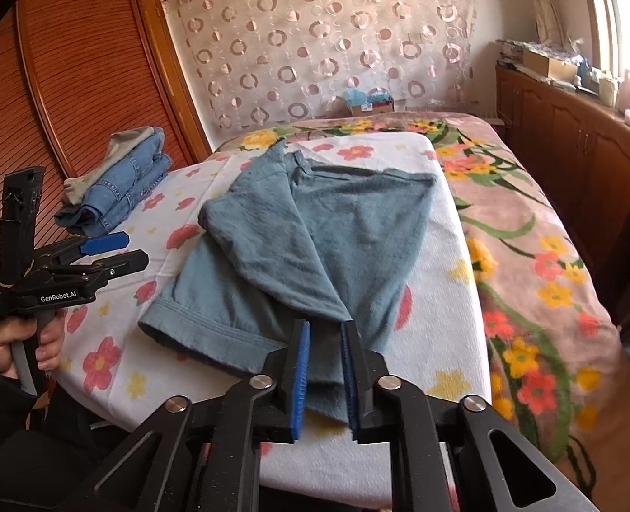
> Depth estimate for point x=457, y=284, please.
approx. 200 millimetres
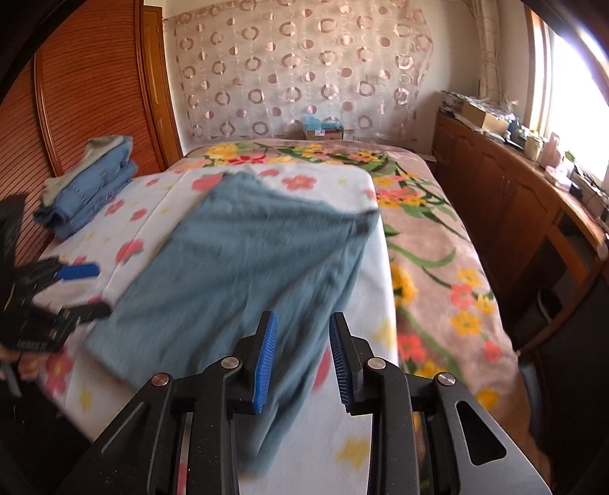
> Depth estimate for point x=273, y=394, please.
approx. 146 millimetres
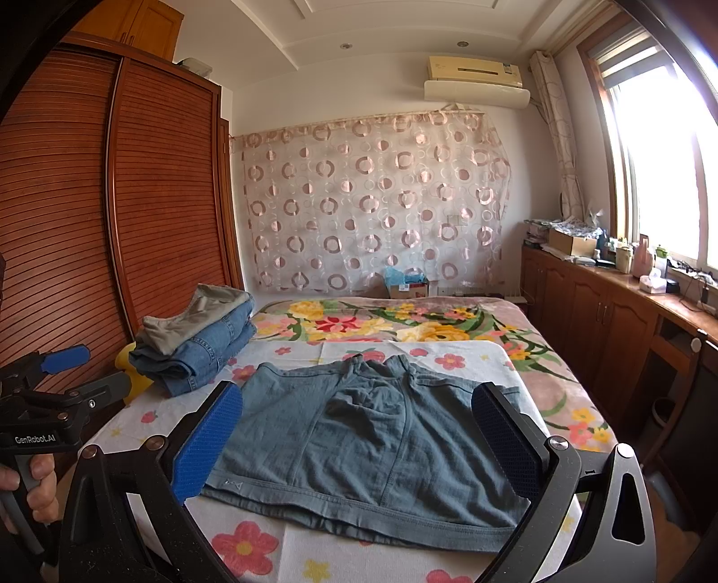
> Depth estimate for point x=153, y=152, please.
approx. 803 millimetres
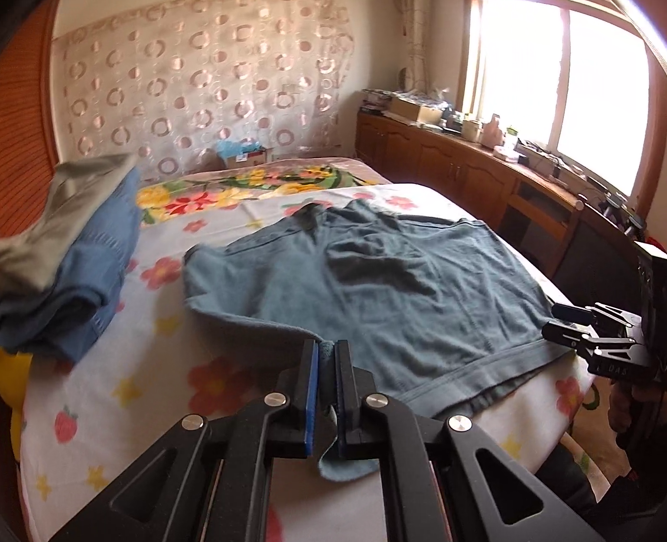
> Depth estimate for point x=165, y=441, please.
approx. 49 millimetres
